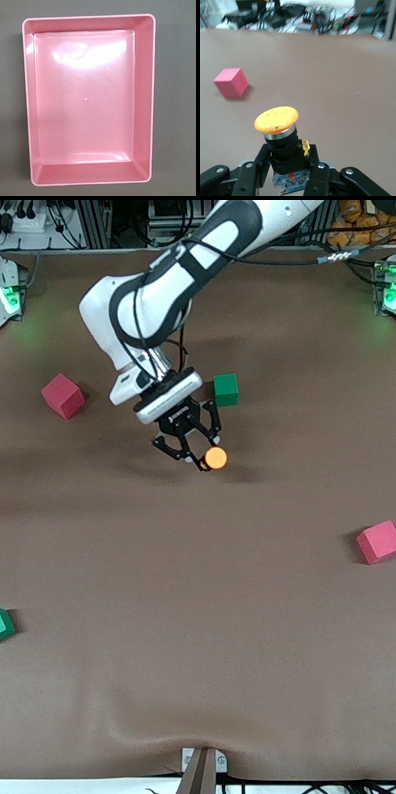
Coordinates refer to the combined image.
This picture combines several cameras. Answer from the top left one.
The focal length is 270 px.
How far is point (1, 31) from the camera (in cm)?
58.2
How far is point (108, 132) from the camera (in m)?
0.625
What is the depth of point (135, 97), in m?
0.600
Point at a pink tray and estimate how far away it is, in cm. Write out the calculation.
Position in the image: (30, 98)
Endpoints: (88, 17), (94, 183)
Size in pixels = √((94 - 88)² + (183 - 17)²) = 166 px
True size ≈ 32.6 cm
Depth = focal length · true size / size in pixels = 270 · 32.6 / 166 = 53.0 cm
